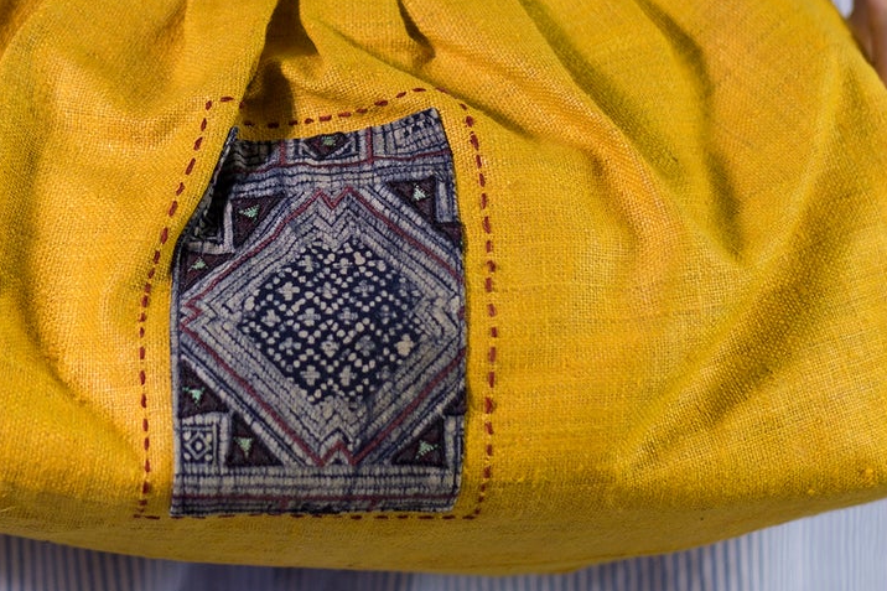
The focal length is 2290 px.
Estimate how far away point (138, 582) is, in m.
0.630
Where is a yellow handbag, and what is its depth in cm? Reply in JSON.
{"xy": [238, 174], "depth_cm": 58.1}
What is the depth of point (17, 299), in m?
0.556
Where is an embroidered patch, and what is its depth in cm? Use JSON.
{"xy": [322, 326], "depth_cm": 54.9}
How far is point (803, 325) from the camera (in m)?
0.574
